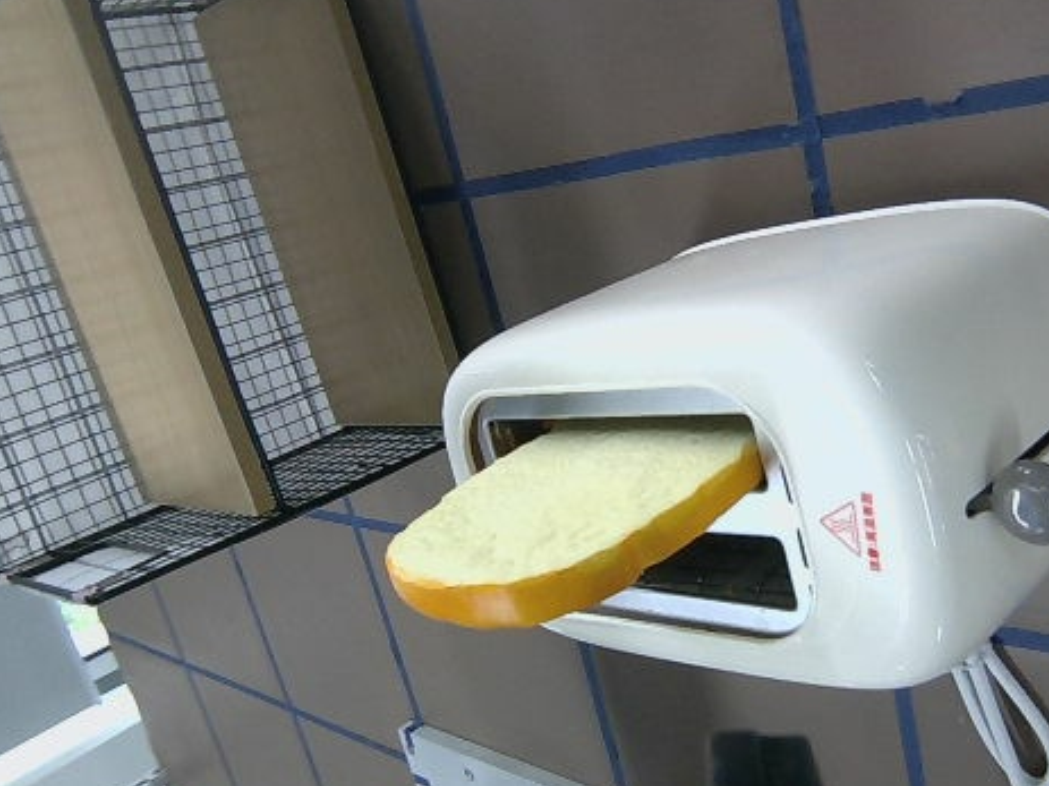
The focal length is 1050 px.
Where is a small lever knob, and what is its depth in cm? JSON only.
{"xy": [1032, 497], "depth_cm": 28.9}
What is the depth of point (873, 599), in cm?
30.8
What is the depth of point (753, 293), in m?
0.34
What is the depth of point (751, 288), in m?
0.34
